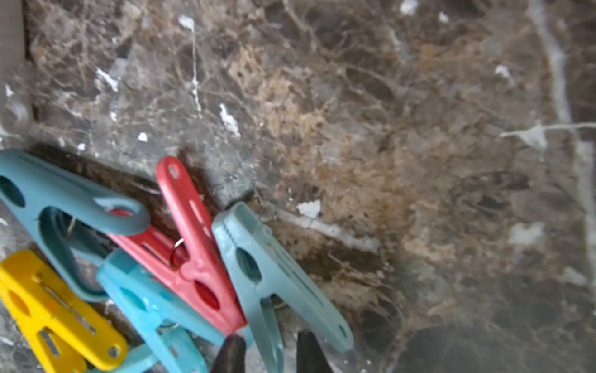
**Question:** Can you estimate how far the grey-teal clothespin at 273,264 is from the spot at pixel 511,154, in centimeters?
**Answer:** 7.2 centimeters

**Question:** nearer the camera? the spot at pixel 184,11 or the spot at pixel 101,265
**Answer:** the spot at pixel 184,11

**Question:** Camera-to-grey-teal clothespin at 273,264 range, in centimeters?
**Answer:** 9.1 centimeters

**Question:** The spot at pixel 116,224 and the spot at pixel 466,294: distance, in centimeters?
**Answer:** 10.9 centimeters

